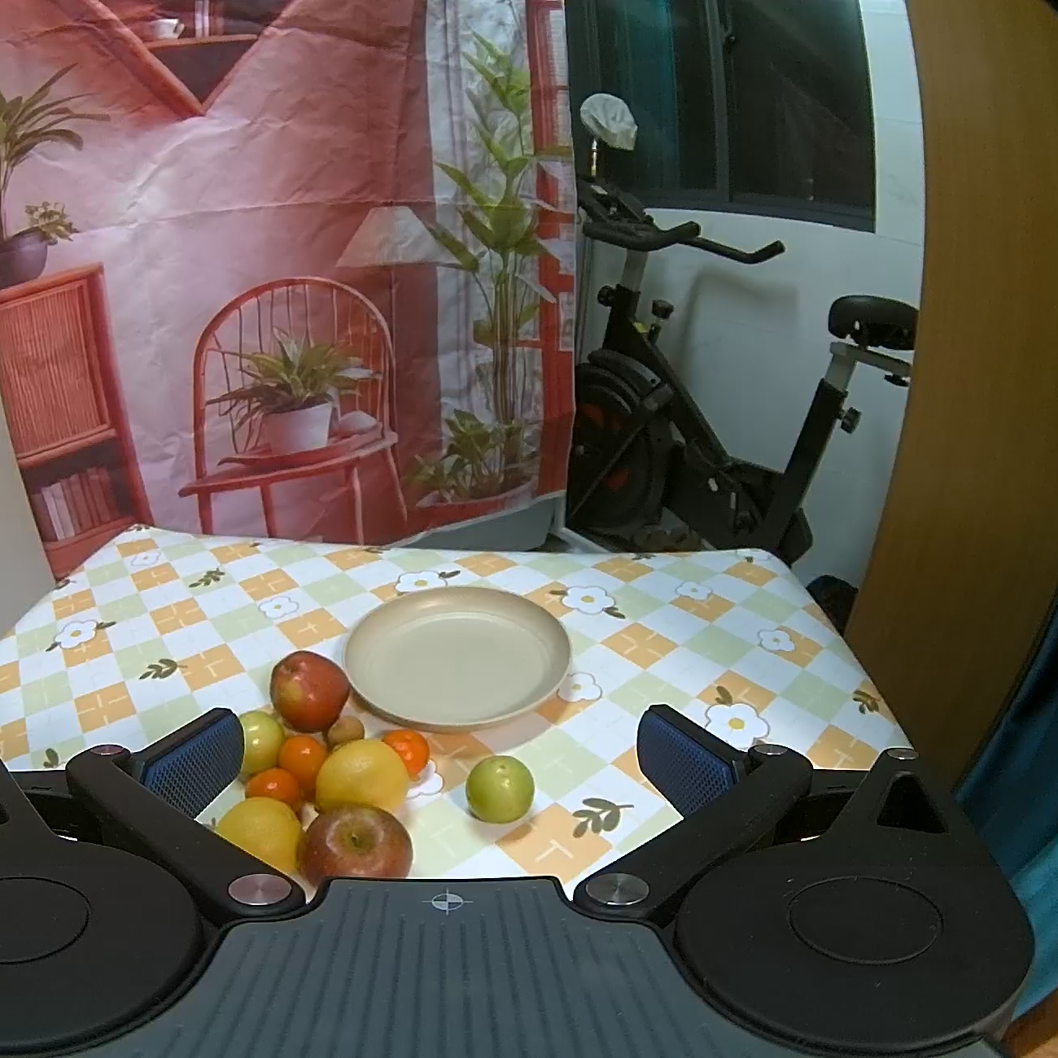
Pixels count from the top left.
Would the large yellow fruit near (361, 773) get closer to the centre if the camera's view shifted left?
yes

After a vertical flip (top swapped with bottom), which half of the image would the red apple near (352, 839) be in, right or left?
left

